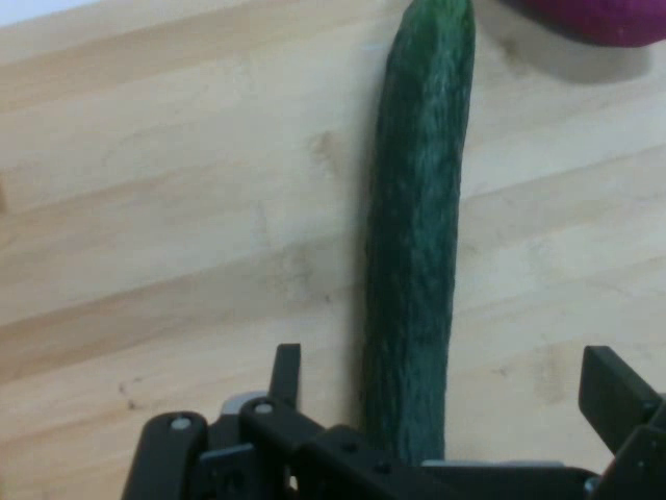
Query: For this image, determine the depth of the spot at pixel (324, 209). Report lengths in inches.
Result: 11.4 inches
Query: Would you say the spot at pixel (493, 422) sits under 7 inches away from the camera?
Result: nope
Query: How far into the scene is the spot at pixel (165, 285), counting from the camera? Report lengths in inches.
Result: 11.1 inches
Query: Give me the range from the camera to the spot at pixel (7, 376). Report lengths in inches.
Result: 10.8 inches
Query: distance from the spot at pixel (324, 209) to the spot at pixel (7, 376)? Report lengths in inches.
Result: 6.1 inches
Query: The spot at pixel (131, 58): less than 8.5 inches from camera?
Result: nope
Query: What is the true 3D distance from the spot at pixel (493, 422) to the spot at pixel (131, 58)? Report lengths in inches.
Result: 9.2 inches
